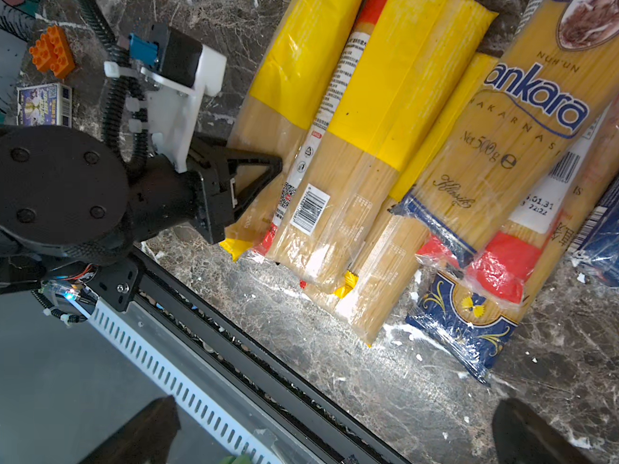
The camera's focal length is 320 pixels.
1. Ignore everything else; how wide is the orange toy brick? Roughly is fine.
About 60 mm.
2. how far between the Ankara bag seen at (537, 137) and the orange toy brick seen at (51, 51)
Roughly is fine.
About 623 mm.
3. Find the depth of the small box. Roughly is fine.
About 456 mm.
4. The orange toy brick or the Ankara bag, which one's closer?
The Ankara bag.
